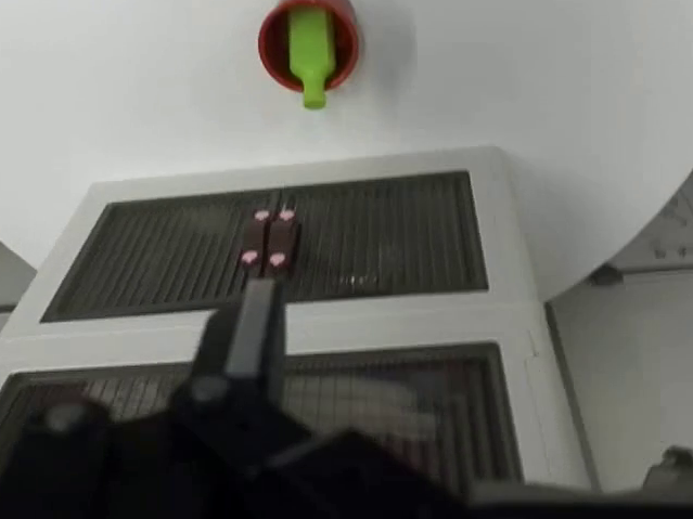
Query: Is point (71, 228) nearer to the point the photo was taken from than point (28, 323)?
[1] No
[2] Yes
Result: 1
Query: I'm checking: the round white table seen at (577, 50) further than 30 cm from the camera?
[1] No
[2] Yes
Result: 2
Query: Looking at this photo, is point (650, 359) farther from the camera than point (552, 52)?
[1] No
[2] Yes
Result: 2
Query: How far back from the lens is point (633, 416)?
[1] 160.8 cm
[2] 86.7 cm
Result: 2
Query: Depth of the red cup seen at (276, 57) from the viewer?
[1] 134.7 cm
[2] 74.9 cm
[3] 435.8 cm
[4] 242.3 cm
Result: 2
